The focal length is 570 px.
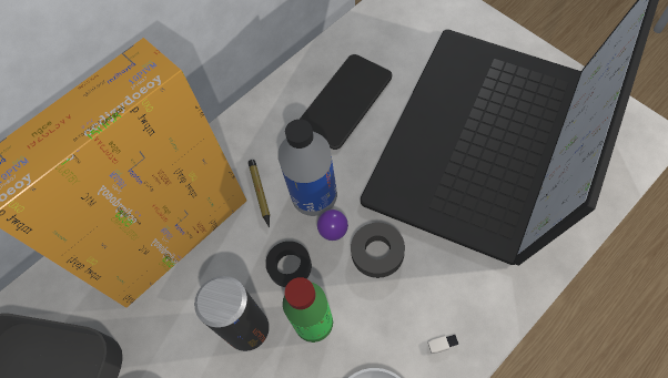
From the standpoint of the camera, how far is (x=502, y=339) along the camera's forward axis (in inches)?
26.03

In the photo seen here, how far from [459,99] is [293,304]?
406 mm

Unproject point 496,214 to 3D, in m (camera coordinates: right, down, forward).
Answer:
(0.210, 0.033, 0.719)

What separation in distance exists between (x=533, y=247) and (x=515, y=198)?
4.37 inches

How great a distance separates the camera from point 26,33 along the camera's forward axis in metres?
0.731

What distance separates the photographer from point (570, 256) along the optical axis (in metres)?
0.700

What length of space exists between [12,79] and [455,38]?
0.611 metres

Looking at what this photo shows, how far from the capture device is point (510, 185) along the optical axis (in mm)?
736

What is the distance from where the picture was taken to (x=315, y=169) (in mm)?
651

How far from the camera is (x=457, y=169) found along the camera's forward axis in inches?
29.65

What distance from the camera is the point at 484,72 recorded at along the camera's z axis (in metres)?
0.821

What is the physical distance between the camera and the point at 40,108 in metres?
0.815

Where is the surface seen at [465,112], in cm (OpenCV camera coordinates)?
(18.6, -10.8, 79.3)

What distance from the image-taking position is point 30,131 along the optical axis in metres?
0.505

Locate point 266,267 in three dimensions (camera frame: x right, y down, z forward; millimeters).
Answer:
(-82, 98, 705)
